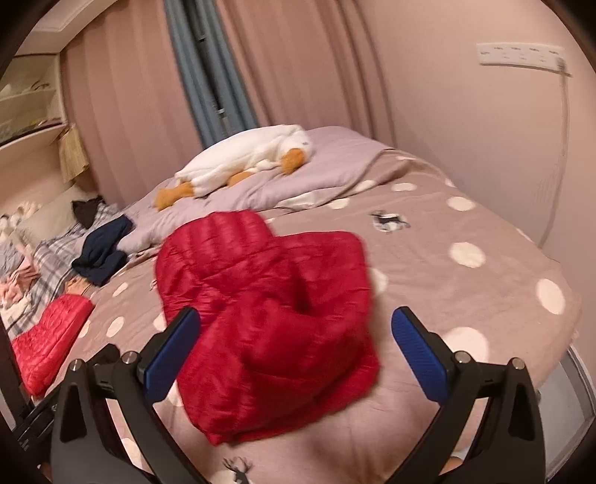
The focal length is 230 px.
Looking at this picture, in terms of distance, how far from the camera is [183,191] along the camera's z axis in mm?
840

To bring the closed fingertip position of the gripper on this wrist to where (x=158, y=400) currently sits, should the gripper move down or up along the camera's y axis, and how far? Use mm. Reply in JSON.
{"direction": "down", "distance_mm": 23}

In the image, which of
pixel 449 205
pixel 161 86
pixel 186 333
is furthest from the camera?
pixel 161 86

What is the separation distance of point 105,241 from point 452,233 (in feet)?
3.840

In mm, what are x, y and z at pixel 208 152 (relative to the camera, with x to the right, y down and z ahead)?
(-382, -386, 855)

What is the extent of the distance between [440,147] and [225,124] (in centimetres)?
131.6

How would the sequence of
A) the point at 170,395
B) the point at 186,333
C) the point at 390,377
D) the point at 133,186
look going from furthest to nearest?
the point at 133,186
the point at 170,395
the point at 390,377
the point at 186,333

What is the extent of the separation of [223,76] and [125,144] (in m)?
0.882

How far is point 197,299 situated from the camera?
0.228 m

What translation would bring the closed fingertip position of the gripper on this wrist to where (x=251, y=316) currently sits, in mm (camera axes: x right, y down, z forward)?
(-38, 20, 40)

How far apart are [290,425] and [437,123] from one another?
1.317 m

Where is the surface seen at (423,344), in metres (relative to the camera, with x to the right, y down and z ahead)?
(0.051, 0.041, 0.077)

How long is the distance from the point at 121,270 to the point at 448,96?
1.566 meters

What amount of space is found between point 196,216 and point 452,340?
2.360ft

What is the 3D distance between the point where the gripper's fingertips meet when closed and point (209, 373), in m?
0.100

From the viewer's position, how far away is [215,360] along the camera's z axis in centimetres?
15.5

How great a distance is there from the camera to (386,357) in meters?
0.246

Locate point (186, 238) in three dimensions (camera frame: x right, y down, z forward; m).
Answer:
(-0.136, -0.007, 0.255)

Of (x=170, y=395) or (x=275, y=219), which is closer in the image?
(x=170, y=395)

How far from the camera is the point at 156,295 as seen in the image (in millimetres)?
490

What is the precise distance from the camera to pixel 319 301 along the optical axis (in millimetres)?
244

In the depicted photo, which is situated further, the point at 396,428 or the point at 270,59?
the point at 270,59

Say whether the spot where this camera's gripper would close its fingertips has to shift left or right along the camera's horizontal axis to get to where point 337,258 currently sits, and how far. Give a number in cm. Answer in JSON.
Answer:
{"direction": "right", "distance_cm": 4.8}

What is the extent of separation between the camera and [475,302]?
0.253m

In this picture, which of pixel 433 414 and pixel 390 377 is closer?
pixel 433 414

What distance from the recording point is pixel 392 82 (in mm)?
1111

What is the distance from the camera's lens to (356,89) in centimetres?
123.8
